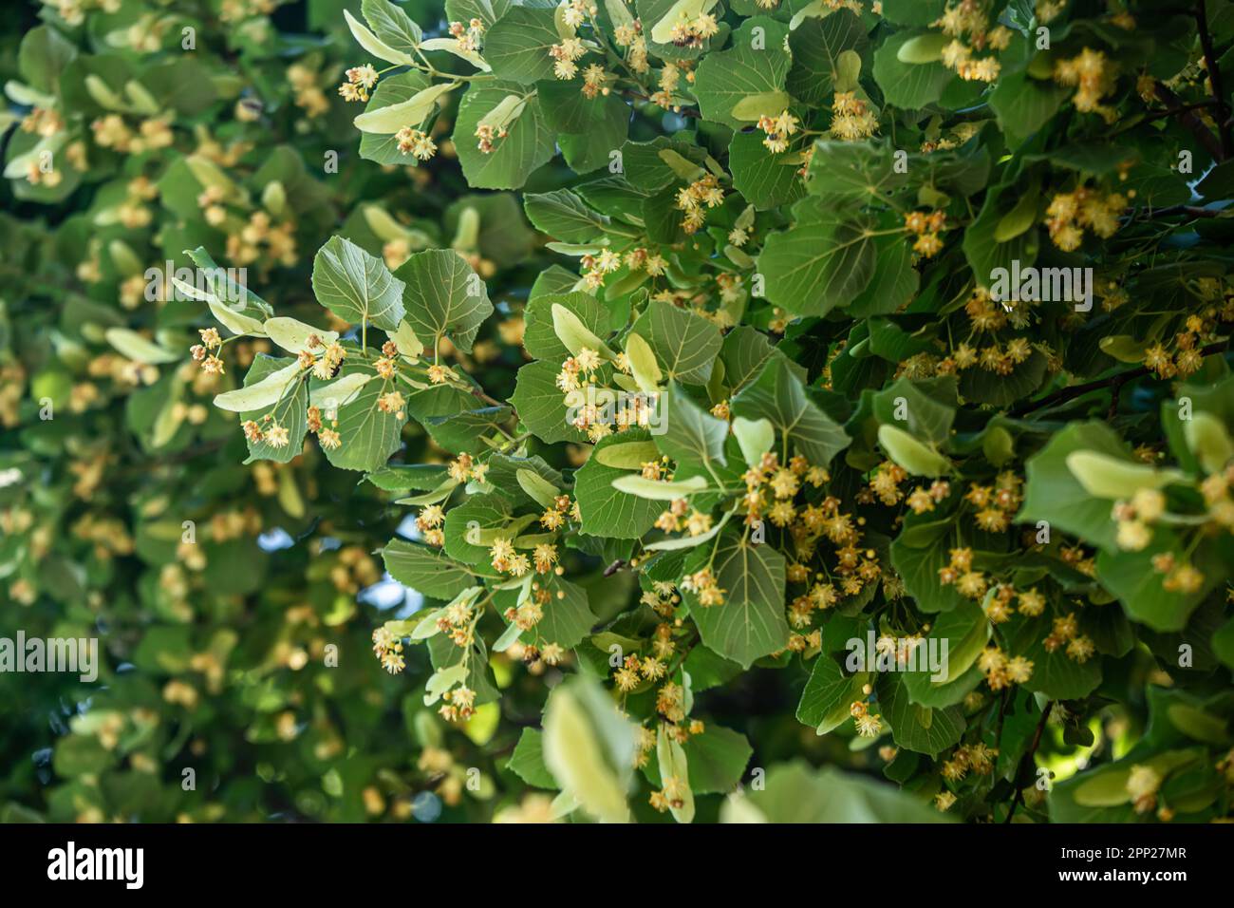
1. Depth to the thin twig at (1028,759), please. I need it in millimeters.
976 millimeters or so.
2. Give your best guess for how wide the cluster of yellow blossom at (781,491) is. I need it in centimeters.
About 4.1 centimeters.
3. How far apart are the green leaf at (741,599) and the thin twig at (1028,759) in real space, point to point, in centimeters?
~24.7 centimeters
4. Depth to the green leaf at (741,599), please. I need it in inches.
I'd estimate 33.3 inches.
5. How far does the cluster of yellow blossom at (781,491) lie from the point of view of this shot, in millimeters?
Maybe 827 millimeters.
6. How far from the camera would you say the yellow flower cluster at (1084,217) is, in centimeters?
83.3 centimeters, roughly.
